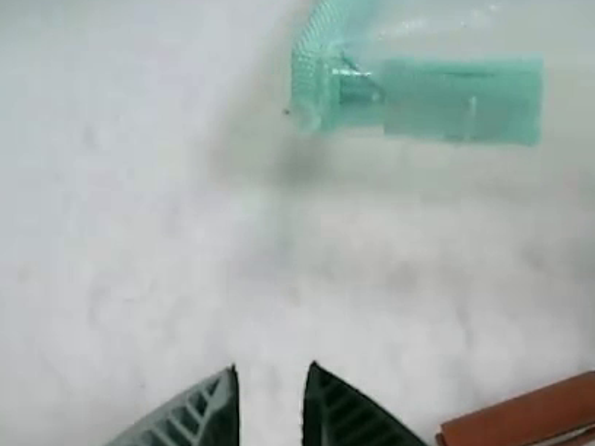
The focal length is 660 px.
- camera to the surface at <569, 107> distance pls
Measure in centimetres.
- Somewhere near 20.4 cm.
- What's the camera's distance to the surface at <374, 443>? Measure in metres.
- The camera is 0.106 m from the surface at <374, 443>.
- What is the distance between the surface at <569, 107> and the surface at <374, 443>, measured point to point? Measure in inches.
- It's about 5.5 in.
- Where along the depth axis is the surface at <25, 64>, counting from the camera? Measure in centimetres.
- That's 25.8 cm.
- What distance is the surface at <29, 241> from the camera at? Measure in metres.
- 0.220 m from the camera.
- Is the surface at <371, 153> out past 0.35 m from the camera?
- no
